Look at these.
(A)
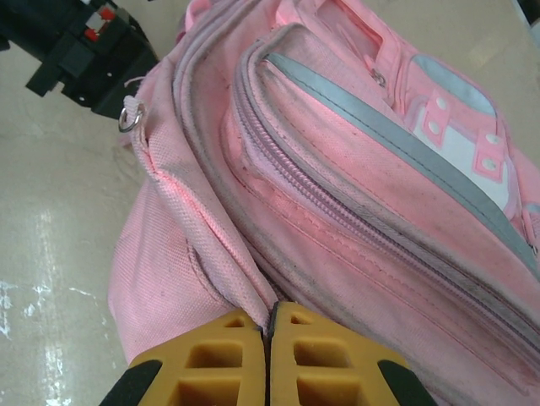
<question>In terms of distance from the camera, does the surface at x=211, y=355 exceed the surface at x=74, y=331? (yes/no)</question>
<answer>No.</answer>
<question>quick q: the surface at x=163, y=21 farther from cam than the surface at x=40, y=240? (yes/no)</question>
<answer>Yes.</answer>
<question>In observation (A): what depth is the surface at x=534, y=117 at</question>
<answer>43.1 cm.</answer>
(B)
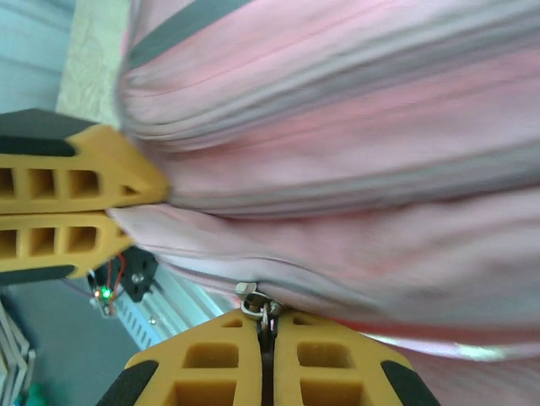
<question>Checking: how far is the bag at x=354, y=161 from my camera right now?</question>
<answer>10.0 cm.</answer>
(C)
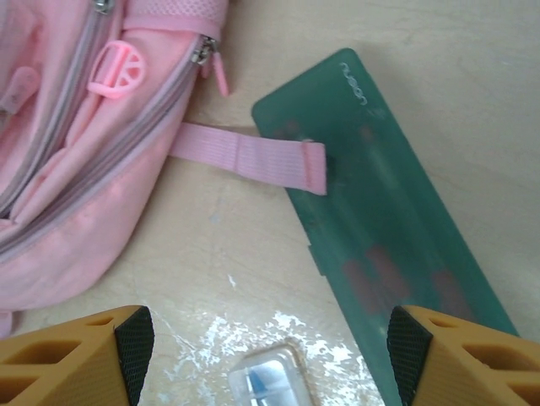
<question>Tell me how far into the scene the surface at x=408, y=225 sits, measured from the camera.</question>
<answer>16.5 cm.</answer>
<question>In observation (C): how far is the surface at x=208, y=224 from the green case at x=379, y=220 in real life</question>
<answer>11.7 cm.</answer>
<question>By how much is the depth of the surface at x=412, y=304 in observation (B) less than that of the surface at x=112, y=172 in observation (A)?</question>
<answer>24.0 cm.</answer>
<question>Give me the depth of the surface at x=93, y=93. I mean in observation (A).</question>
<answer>22.6 cm.</answer>
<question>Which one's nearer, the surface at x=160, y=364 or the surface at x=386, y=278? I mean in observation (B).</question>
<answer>The surface at x=160, y=364.</answer>
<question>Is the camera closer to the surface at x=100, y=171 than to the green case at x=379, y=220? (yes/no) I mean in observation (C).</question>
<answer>No.</answer>
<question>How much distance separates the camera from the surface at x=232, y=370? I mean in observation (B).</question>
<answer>6.0 cm.</answer>
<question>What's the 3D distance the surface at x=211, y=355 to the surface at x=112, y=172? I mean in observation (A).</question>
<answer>29.2 cm.</answer>
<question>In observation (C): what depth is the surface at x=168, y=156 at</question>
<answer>24.8 cm.</answer>
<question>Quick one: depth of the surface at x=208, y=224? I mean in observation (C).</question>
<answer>23.2 cm.</answer>
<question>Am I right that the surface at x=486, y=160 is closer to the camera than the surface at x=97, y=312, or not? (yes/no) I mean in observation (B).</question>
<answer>Yes.</answer>
